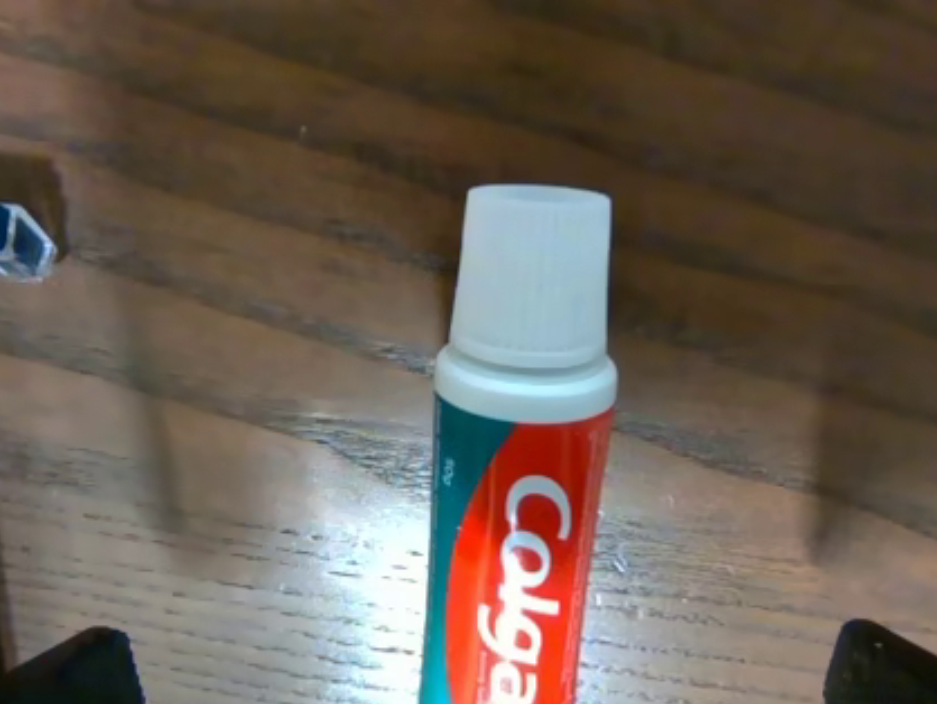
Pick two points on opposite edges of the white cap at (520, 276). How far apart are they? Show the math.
Real size ≈ 1.6 cm
Edges: (460, 274), (606, 279)
Apparent size = √((606 − 460)² + (279 − 274)²) = 146 px
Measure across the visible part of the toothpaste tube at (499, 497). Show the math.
Real size ≈ 1.9 cm
Edges: (434, 493), (598, 503)
Apparent size = √((598 − 434)² + (503 − 493)²) = 164 px
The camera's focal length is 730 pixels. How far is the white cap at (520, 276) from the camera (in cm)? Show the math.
Depth = focal length × real size ÷ apparent size = 730 × 1.6 ÷ 146 = 8.0 cm
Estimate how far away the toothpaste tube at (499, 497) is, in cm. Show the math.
Depth = focal length × real size ÷ apparent size = 730 × 1.9 ÷ 164 = 8.5 cm
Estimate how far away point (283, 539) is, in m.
0.110
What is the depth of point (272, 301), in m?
0.098
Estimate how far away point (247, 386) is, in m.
0.102
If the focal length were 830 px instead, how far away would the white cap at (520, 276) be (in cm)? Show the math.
Depth = focal length × real size ÷ apparent size = 830 × 1.6 ÷ 146 = 9.1 cm
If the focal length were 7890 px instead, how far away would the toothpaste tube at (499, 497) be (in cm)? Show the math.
Depth = focal length × real size ÷ apparent size = 7890 × 1.9 ÷ 164 = 91.4 cm
